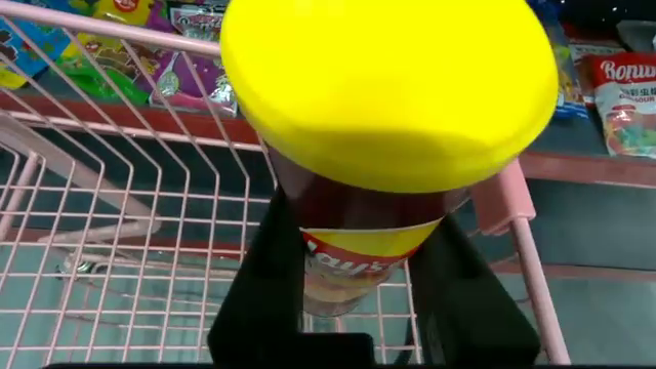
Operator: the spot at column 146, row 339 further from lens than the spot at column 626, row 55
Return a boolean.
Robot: true
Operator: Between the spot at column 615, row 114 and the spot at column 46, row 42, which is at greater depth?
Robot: the spot at column 615, row 114
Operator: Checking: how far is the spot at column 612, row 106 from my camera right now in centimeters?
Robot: 47.1 centimeters
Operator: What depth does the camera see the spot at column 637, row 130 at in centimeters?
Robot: 46.5 centimeters
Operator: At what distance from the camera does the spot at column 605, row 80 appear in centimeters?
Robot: 47.8 centimeters
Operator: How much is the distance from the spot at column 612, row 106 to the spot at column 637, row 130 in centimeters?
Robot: 4.7 centimeters
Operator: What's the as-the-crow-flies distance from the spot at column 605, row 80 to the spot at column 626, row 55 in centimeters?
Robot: 6.1 centimeters
